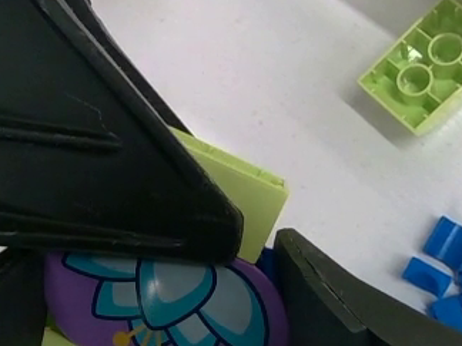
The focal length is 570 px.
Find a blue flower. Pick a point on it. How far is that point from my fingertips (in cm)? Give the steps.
Where the fingertips would meet: pixel (164, 243), depth ~ 14.9 cm
Blue flower: pixel (196, 308), depth ~ 13.1 cm
Forward = object depth - fingertip depth = 13.1 - 14.9 = -1.8 cm
Right of the fingertips ~ 0.8 cm
Down from the fingertips ~ 1.3 cm
Straight-line distance = sqrt(forward**2 + right**2 + down**2) = sqrt((-1.8)**2 + 0.8**2 + 1.3**2) = 2.4 cm
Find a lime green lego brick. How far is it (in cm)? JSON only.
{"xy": [452, 49], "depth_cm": 21.7}
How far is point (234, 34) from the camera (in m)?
0.28
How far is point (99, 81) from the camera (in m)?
0.12
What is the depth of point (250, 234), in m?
0.13
